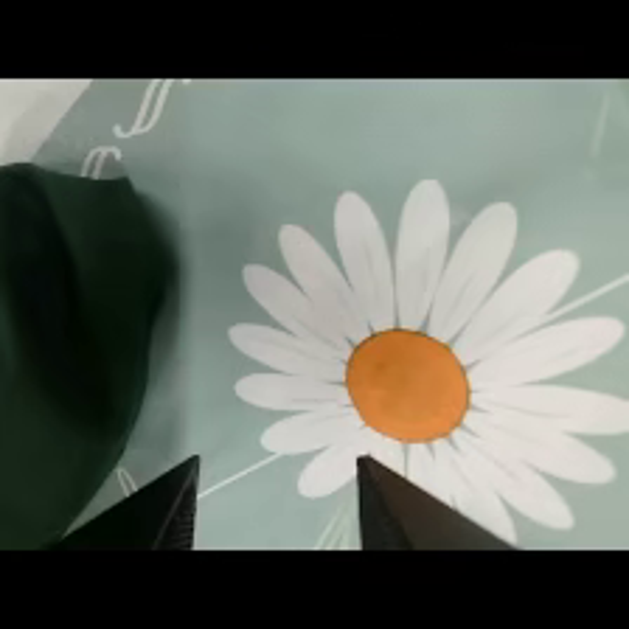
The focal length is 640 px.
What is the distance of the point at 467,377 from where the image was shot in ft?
0.643

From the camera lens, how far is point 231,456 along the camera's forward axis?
9.86 inches

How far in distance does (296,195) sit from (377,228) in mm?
27

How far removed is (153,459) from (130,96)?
143 millimetres

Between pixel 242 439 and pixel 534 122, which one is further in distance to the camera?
pixel 242 439

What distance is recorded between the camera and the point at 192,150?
206 millimetres

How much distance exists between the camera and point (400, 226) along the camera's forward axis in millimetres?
190

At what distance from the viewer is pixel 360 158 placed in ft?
0.611

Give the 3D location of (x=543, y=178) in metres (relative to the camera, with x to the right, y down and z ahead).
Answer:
(0.070, -0.045, 0.168)

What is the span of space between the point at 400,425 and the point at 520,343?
0.046 meters

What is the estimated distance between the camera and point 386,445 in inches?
8.63

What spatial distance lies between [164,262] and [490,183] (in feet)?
0.366

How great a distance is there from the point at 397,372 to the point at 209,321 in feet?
0.228

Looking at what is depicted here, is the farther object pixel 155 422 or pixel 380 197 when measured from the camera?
pixel 155 422

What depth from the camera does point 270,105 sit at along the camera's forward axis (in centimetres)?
19.0

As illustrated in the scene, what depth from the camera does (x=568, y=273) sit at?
173 mm

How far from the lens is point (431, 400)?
0.668 feet

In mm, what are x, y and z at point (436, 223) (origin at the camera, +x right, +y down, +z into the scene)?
(47, -36, 184)

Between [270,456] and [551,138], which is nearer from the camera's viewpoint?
[551,138]

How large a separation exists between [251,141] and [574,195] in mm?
93

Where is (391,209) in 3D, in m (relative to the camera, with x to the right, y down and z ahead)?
(0.035, -0.041, 0.189)
